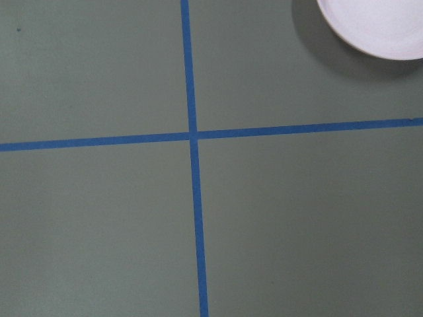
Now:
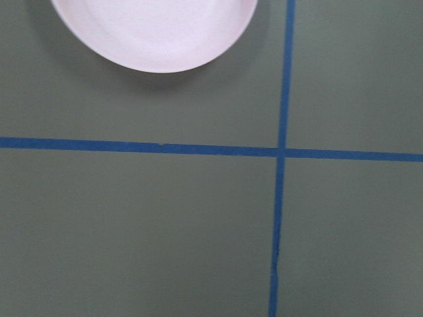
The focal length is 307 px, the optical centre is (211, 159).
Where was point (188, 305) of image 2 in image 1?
out of view
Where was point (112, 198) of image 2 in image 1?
[408, 161]
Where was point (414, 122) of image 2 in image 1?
out of view
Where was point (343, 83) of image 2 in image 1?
out of view
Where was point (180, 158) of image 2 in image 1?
out of view
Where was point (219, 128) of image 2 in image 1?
out of view
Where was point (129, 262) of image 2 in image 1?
out of view
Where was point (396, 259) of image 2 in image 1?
out of view
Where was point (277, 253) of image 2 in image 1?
out of view
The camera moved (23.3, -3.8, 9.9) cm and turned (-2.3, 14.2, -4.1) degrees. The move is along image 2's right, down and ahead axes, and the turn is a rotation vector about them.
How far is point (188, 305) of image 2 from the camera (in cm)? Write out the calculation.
Match in image 1: out of view, so can't triangulate
Depth ~ 32.4 cm
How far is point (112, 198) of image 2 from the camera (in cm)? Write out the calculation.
Match in image 1: (408, 161)
Lens distortion: small
Without the rotation = (408, 161) rotated by (2.3, -14.2, 4.1) degrees = (314, 159)
Shift in x = 314 - 112 = 202 px
Pixels from centre = 314 - 211 = 103 px
Depth = (focal length * move right - pixels from centre * move ahead) / shift = (307 * 23.3 - 103 * 9.9) / 202 = (7153.1 - 1019.7) / 202 = 6133.4 / 202 = 30.4 cm
